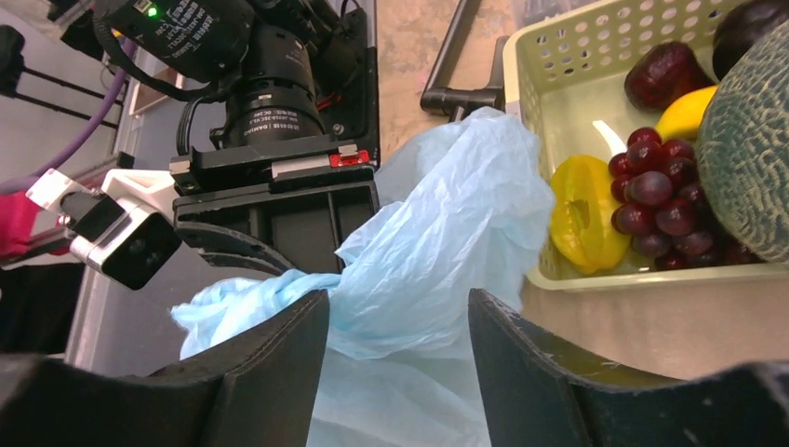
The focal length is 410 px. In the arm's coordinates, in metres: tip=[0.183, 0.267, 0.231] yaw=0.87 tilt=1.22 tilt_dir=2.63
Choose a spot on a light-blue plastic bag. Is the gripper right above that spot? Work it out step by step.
Light-blue plastic bag: at (450, 239)
Where the gripper would land: (521, 345)
Gap right in the picture ≈ 0.017 m, after correcting for the viewing angle (in raw pixels, the point is left of the landing spot)
Gap up in the picture ≈ 0.025 m
Picture right, in the arm's axes = (cos(yaw), sin(yaw)) = (cos(0.87), sin(0.87)) = (0.645, 0.764)
Picture up, in the arm's axes = (-sin(yaw), cos(yaw)) = (-0.764, 0.645)
Move = gap right × picture right + gap up × picture up = 0.017 × (0.645, 0.764) + 0.025 × (-0.764, 0.645) = (-0.008, 0.029) m
New position = tip + move = (0.183, 0.267) + (-0.008, 0.029) = (0.175, 0.296) m
Distance to move = √((-0.008)² + 0.029²) = 0.030 m
Lined up (within 0.02 m)? 0.030 ≥ 0.02, so no
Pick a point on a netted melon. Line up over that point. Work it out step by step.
Netted melon: at (743, 135)
Where the gripper would land: (521, 345)
Gap right in the picture ≈ 0.129 m
Gap up in the picture ≈ 0.061 m
Picture right, in the arm's axes = (cos(yaw), sin(yaw)) = (cos(0.87), sin(0.87)) = (0.645, 0.764)
Picture up, in the arm's axes = (-sin(yaw), cos(yaw)) = (-0.764, 0.645)
Move = gap right × picture right + gap up × picture up = 0.129 × (0.645, 0.764) + 0.061 × (-0.764, 0.645) = (0.037, 0.138) m
New position = tip + move = (0.183, 0.267) + (0.037, 0.138) = (0.220, 0.405) m
Distance to move = √(0.037² + 0.138²) = 0.143 m
Lined up to begin with (within 0.02 m)? 0.143 ≥ 0.02, so no
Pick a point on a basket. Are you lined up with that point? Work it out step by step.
Basket: at (570, 56)
Where the gripper would land: (521, 345)
Gap right in the picture ≈ 0.077 m
Gap up in the picture ≈ 0.227 m
Picture right, in the arm's axes = (cos(yaw), sin(yaw)) = (cos(0.87), sin(0.87)) = (0.645, 0.764)
Picture up, in the arm's axes = (-sin(yaw), cos(yaw)) = (-0.764, 0.645)
Move = gap right × picture right + gap up × picture up = 0.077 × (0.645, 0.764) + 0.227 × (-0.764, 0.645) = (-0.124, 0.205) m
New position = tip + move = (0.183, 0.267) + (-0.124, 0.205) = (0.059, 0.472) m
Distance to move = √((-0.124)² + 0.205²) = 0.240 m
Lined up (within 0.02 m)? 0.240 ≥ 0.02, so no
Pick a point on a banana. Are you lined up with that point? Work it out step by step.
Banana: at (680, 120)
Where the gripper would land: (521, 345)
Gap right in the picture ≈ 0.140 m
Gap up in the picture ≈ 0.148 m
Picture right, in the arm's axes = (cos(yaw), sin(yaw)) = (cos(0.87), sin(0.87)) = (0.645, 0.764)
Picture up, in the arm's axes = (-sin(yaw), cos(yaw)) = (-0.764, 0.645)
Move = gap right × picture right + gap up × picture up = 0.140 × (0.645, 0.764) + 0.148 × (-0.764, 0.645) = (-0.023, 0.202) m
New position = tip + move = (0.183, 0.267) + (-0.023, 0.202) = (0.160, 0.469) m
Distance to move = √((-0.023)² + 0.202²) = 0.203 m
Lined up (within 0.02 m)? 0.203 ≥ 0.02, so no
